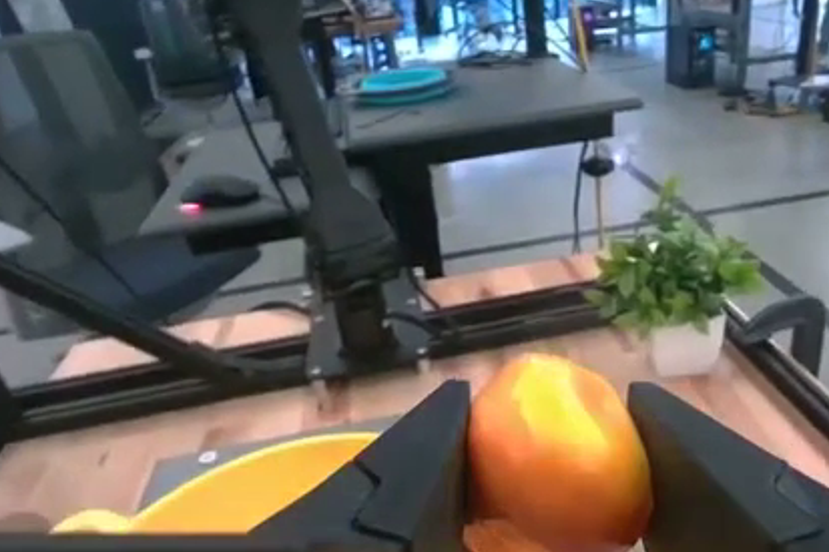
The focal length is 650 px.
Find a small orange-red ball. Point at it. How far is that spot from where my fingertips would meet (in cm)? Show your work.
Where the fingertips would meet: at (562, 406), depth ≈ 10.9 cm
Small orange-red ball: at (553, 456), depth ≈ 8.7 cm
Forward = object depth − fingertip depth = 8.7 − 10.9 = -2.2 cm
Right of the fingertips ≈ -0.3 cm
Down from the fingertips ≈ 0.3 cm
Total distance = √(forward² + right² + down²) = √((-2.2)² + (-0.3)² + 0.3²) = 2.2 cm
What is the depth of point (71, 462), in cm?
59.1
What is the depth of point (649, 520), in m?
0.091
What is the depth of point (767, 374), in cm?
60.3
